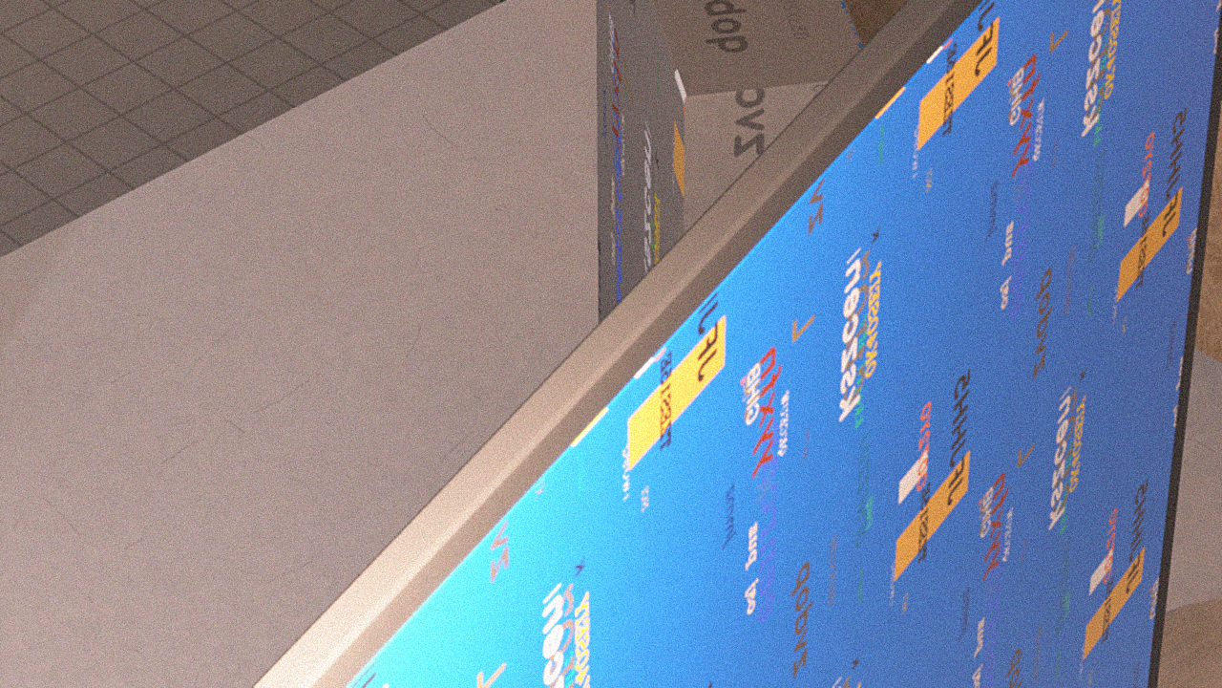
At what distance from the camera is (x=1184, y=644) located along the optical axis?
1.284 meters

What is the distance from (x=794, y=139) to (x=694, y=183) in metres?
0.480

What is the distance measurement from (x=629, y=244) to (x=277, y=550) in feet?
0.524

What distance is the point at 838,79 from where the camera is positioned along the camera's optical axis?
30.22 inches

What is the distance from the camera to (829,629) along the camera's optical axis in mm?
841

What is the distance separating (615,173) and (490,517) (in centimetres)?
69.9

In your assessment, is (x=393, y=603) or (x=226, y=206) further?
(x=226, y=206)

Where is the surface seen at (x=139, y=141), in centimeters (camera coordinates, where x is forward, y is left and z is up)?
(311.2, 36.3, 15.6)

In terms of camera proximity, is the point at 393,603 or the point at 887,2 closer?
the point at 393,603

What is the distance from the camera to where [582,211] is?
1527 millimetres

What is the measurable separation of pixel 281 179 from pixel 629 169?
0.245 m

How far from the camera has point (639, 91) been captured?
129.8 centimetres

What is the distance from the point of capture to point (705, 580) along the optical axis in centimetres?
77.1

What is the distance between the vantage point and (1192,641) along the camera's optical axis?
4.217 ft

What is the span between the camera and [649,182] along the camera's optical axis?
129.8 cm

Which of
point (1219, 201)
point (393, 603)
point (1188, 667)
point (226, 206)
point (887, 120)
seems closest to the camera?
point (393, 603)

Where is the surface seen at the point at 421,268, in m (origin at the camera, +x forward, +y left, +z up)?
(1.499, 0.070, 0.028)

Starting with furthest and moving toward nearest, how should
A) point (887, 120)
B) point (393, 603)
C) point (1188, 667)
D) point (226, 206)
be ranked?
1. point (226, 206)
2. point (1188, 667)
3. point (887, 120)
4. point (393, 603)

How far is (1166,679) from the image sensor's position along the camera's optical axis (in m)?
1.271

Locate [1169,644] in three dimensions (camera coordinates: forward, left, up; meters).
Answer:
(1.284, -0.178, -0.096)

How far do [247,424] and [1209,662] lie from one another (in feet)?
1.177

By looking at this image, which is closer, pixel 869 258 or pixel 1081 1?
pixel 869 258

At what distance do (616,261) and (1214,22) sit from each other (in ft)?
1.548
